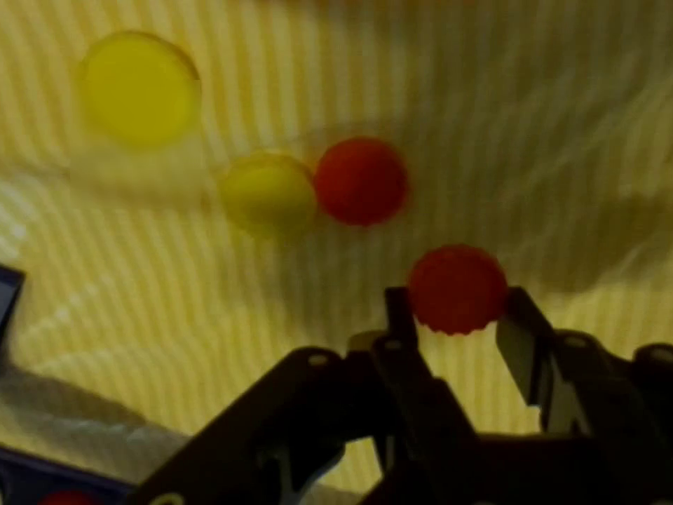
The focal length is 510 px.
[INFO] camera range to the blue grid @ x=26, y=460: 20.2 centimetres
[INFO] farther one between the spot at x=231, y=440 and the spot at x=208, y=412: the spot at x=208, y=412
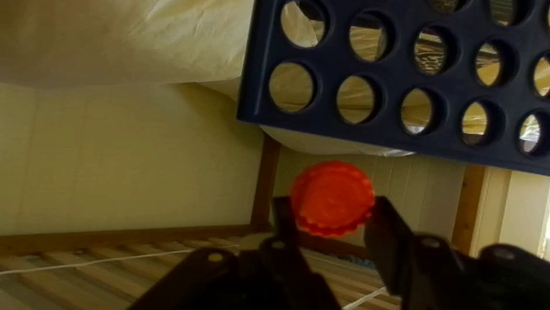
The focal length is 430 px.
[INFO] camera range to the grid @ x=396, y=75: 22.2 centimetres
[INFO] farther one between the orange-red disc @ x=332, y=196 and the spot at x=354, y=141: the spot at x=354, y=141
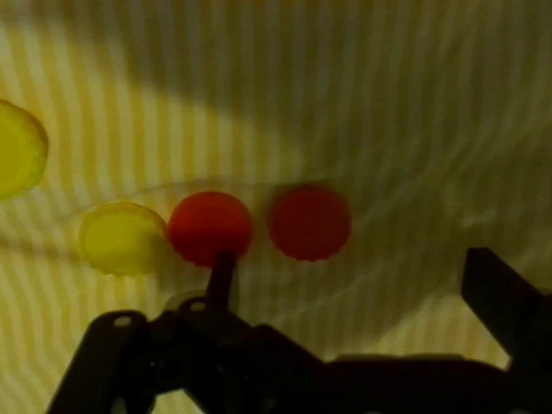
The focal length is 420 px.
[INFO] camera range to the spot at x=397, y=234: 16.0 centimetres
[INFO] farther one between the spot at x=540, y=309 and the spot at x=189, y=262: the spot at x=189, y=262
